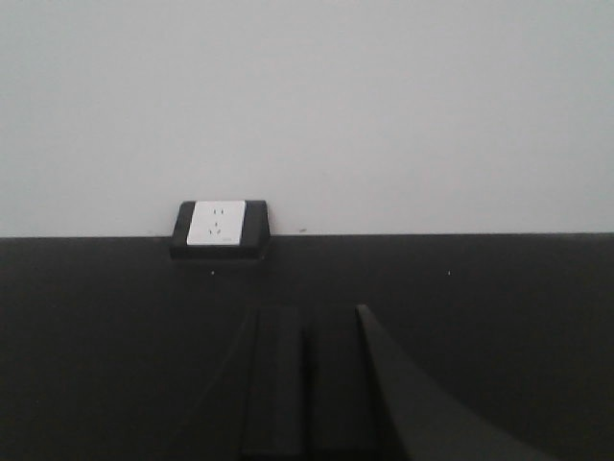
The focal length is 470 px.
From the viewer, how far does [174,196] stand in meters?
0.832

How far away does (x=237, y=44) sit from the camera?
0.721 metres

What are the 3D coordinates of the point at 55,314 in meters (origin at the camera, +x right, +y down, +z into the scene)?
(-0.341, 0.136, 0.649)

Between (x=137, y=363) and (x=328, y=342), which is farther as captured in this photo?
(x=137, y=363)

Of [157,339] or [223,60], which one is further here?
[223,60]

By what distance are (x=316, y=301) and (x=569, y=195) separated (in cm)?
44.2

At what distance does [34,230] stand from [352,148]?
610 millimetres

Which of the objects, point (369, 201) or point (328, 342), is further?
point (369, 201)

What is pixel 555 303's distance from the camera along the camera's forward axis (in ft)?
1.986

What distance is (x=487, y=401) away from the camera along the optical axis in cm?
46.3

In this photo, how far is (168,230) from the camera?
86.1 centimetres

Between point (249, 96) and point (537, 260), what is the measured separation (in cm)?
50.0

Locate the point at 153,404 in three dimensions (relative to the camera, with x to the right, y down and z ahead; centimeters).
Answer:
(-15.6, 19.4, 48.7)

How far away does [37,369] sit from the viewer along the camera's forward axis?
547mm

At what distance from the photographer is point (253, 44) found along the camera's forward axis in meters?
0.718

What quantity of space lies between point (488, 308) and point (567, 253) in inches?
8.08

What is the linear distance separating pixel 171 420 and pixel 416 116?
53.4 cm

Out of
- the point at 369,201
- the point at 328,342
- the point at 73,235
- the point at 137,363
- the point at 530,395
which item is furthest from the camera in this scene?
the point at 73,235

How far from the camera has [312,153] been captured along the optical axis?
0.774 metres

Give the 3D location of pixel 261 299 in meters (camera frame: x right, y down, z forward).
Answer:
(-0.062, 0.117, 0.654)

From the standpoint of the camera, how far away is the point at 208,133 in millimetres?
779

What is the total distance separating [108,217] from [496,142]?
672mm

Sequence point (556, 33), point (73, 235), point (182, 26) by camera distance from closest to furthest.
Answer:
1. point (556, 33)
2. point (182, 26)
3. point (73, 235)
